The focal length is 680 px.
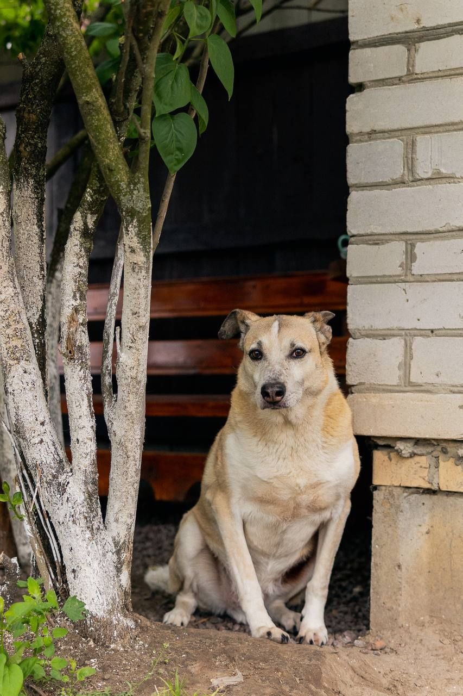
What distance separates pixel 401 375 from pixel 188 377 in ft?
8.89

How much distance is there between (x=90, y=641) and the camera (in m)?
2.35

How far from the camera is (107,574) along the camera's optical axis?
2439mm

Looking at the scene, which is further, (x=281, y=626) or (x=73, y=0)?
(x=281, y=626)

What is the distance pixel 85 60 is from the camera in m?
2.24

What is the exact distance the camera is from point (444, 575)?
3.01 meters

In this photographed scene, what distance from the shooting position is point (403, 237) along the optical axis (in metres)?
3.07

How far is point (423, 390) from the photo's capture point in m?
3.01

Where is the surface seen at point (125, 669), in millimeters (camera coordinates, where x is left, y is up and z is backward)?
(351, -1064, -2240)

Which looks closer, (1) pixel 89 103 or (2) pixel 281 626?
(1) pixel 89 103

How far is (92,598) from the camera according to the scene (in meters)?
2.39

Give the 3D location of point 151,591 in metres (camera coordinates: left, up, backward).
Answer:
(0.45, -1.38, -3.82)

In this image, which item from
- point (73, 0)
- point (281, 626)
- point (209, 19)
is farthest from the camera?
point (281, 626)

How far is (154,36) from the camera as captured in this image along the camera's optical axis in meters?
2.20

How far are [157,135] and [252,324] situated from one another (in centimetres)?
110

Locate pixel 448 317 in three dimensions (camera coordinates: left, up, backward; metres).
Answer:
(-0.95, 0.13, -2.96)

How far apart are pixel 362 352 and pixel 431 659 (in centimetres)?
133

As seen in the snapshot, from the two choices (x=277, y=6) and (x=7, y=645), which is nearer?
(x=7, y=645)

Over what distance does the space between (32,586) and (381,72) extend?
102 inches

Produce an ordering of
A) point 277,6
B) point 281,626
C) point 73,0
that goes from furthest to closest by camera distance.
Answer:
point 277,6 > point 281,626 > point 73,0

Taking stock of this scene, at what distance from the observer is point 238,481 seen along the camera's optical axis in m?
2.97

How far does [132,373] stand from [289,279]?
7.49ft

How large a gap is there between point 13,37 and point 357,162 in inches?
102
